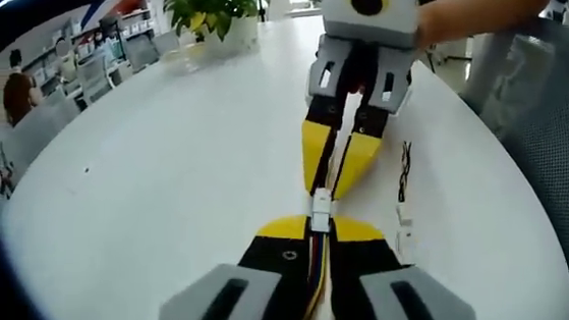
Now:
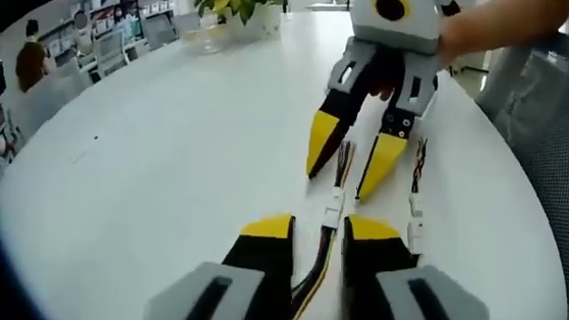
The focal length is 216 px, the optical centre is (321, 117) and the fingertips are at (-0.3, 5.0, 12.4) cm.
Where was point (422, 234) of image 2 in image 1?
[411, 241]
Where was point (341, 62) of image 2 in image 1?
[317, 63]
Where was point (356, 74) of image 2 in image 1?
[337, 76]
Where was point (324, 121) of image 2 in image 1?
[314, 131]
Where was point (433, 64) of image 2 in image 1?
[409, 58]
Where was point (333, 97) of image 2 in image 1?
[318, 103]
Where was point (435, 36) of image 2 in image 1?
[413, 29]
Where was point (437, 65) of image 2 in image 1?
[413, 58]
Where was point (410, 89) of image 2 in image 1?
[383, 86]
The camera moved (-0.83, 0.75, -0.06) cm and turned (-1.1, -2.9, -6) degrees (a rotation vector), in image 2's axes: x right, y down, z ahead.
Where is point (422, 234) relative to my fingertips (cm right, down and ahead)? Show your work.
Match in image 1: (411, 241)
Lens distortion: too large to triangulate
Estimated depth ~ 12.0 cm
Right of the camera ~ 6.9 cm
Down from the camera ~ 7.9 cm
From the fingertips = (right, down, depth) - fingertips = (6.9, 7.9, 12.0) - (-0.3, 5.0, 12.4) = (7.2, 2.9, -0.4) cm
Is that point where the fingertips would close? no
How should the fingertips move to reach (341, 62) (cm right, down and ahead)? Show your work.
Match in image 1: (317, 63)
Lens distortion: small
Corrected for the turn = (317, 63) rotated by (1.1, 2.9, 6) degrees = (334, 59)
Parallax in x = 334 - 341 = -7 px, too small to triangulate
Estimated depth ~ 18.4 cm
Right of the camera = (x - centre x) * depth / focal length = (341 - 321) * 18.4 / 216 = 1.7 cm
Down from the camera = (y - centre y) * depth / focal length = (62 - 117) * 18.4 / 216 = -4.7 cm
From the fingertips = (right, down, depth) - fingertips = (1.7, -4.7, 18.4) - (-0.3, 5.0, 12.4) = (2.0, -9.7, 6.0) cm
Is that point where the fingertips would close? no
